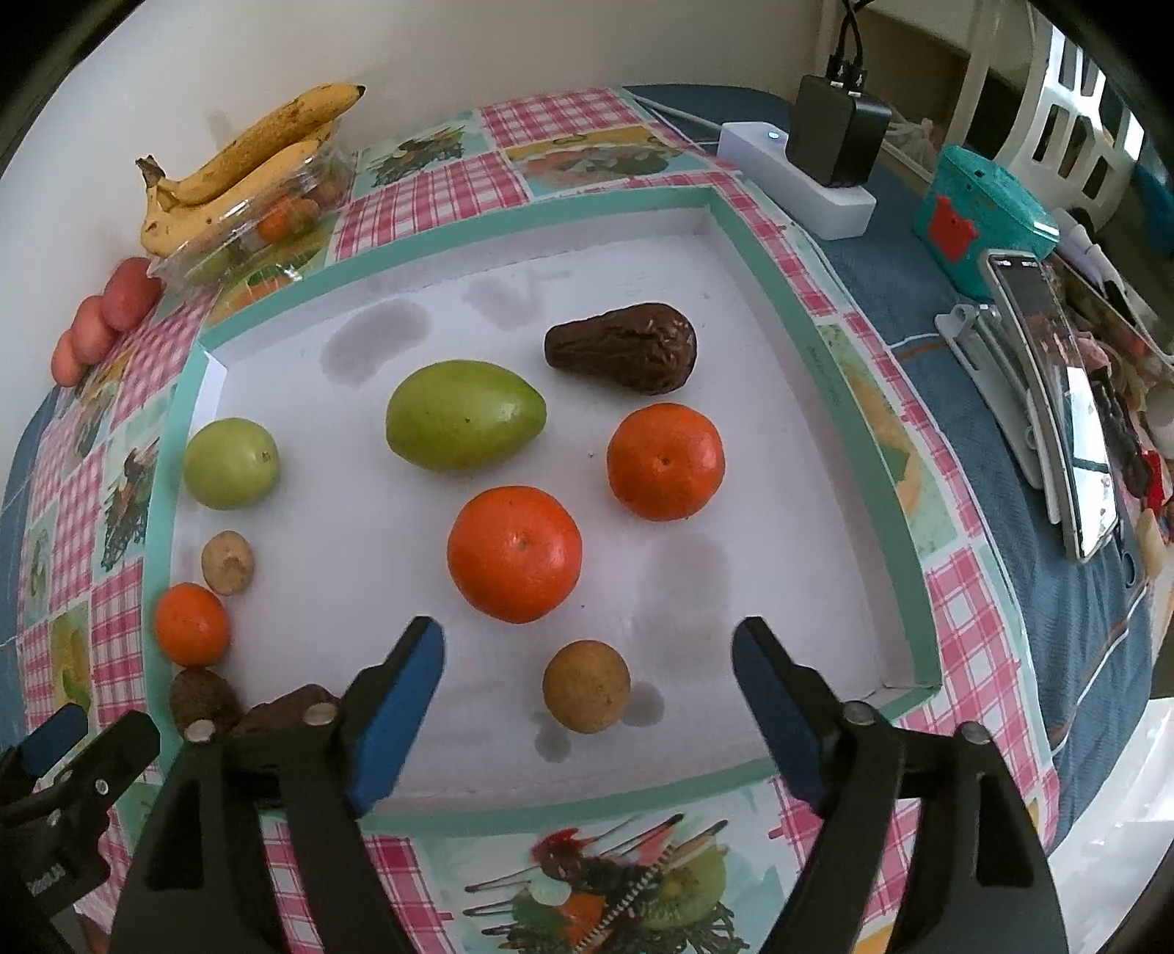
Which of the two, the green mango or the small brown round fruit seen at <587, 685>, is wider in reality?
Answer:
green mango
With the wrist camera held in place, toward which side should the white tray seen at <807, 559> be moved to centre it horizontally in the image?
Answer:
left
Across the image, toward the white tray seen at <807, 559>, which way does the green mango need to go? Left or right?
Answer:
right
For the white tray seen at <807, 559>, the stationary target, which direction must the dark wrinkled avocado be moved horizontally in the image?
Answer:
right
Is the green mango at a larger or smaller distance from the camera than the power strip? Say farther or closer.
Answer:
closer
